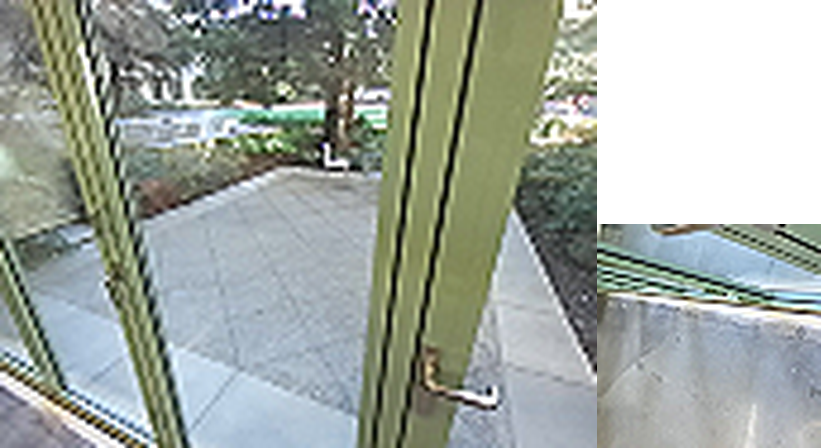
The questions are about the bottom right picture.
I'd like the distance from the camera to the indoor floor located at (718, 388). The indoor floor located at (718, 388) sits about 6.5 feet away.
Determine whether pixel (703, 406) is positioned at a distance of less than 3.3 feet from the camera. no
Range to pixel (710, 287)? 4.6 feet from the camera.
